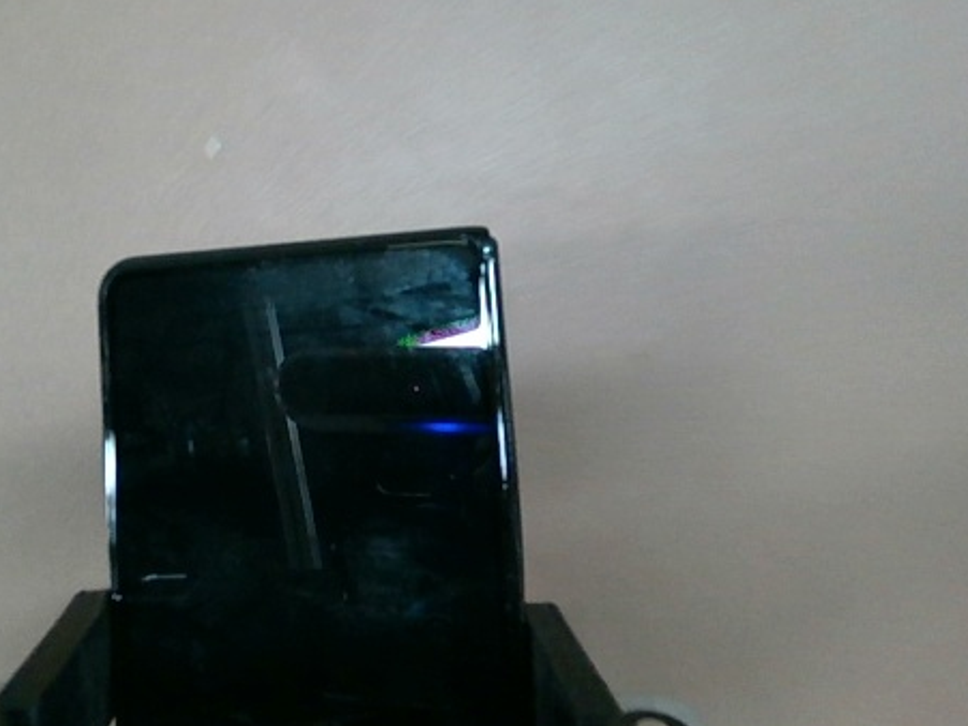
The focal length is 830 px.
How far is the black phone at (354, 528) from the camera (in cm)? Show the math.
Actual span ≈ 6.8 cm
Edge pixels: (109, 544), (518, 518)
Apparent span = √((518 - 109)² + (544 - 518)²) = 410 px
Distance from the camera = focal length · actual span / apparent span = 830 · 6.8 / 410 = 13.8 cm
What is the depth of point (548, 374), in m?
0.210
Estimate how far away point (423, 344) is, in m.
0.138
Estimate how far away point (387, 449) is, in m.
0.137
